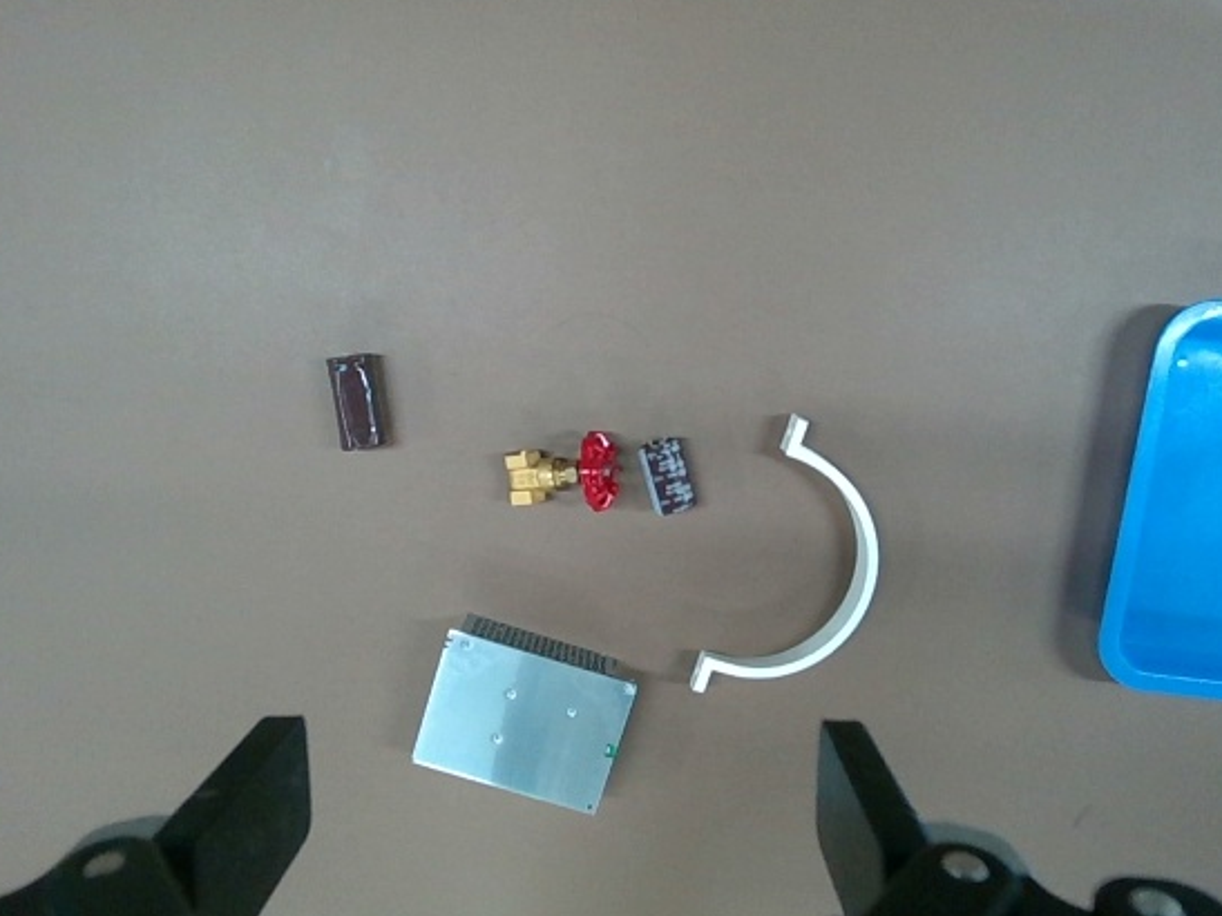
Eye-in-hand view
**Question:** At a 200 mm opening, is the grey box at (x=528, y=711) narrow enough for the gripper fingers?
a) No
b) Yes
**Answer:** b)

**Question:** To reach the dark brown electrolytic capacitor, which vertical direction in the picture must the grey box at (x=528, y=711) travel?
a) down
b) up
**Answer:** b)

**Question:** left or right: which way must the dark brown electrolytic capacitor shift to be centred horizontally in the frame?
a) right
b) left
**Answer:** a)

